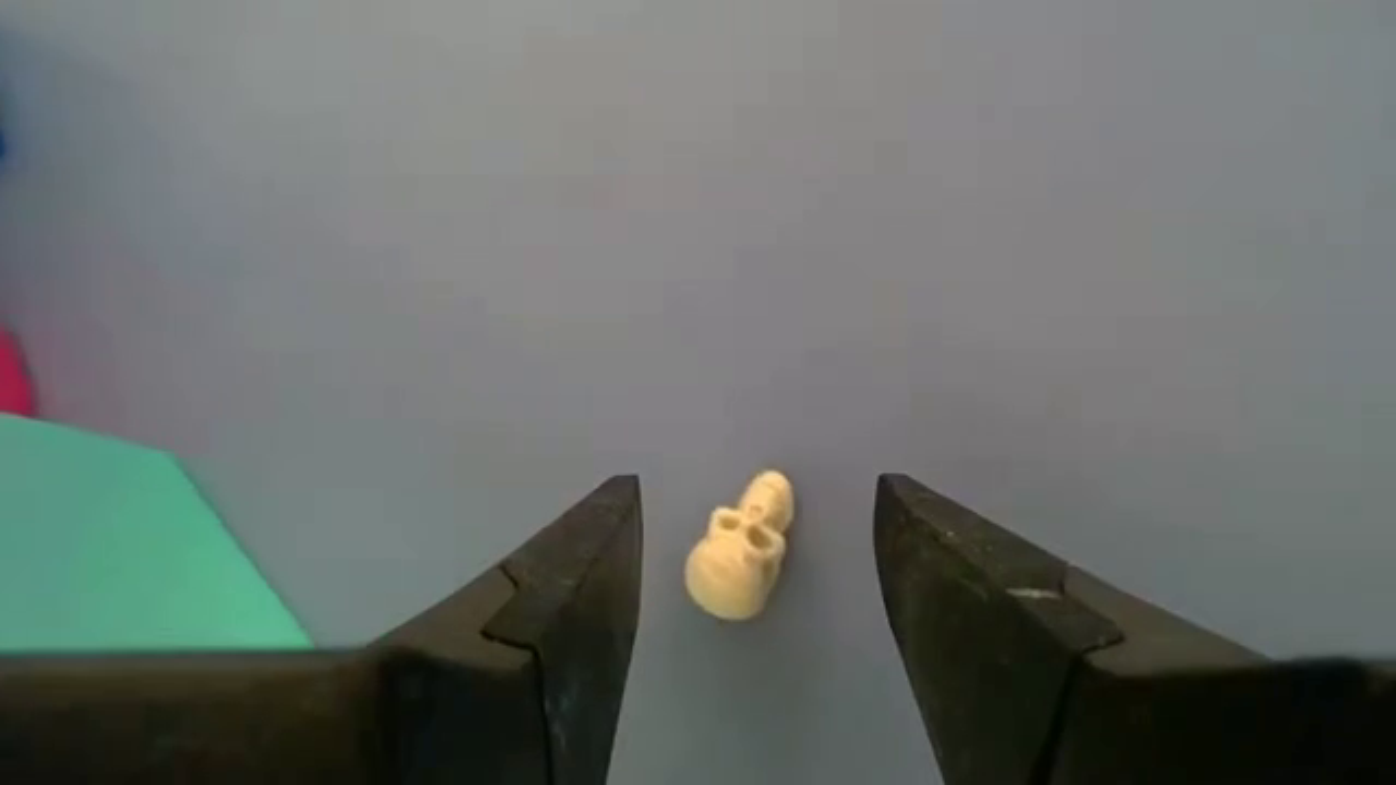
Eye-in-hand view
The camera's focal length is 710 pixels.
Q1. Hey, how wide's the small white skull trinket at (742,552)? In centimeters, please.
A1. around 1.4 cm

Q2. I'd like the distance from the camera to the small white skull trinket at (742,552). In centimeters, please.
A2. around 11.7 cm

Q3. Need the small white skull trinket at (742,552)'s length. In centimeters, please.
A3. around 2.7 cm

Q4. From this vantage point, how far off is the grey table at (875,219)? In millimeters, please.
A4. around 131 mm

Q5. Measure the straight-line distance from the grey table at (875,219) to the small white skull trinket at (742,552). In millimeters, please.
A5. around 66 mm

